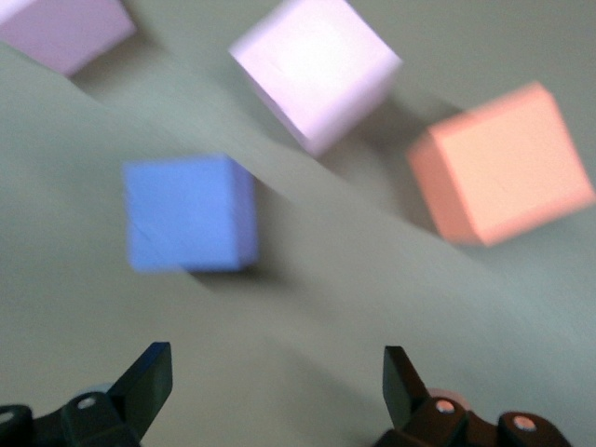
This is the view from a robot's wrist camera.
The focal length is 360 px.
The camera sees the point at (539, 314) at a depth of 9.4 in.
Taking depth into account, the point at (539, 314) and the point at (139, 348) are 10.9 in apart.
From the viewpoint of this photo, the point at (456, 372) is 9.5 in away.
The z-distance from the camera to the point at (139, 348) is 10.2 in.
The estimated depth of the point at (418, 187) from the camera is 9.6 in.
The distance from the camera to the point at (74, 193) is 10.3 in.
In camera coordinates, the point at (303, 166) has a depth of 9.8 in.
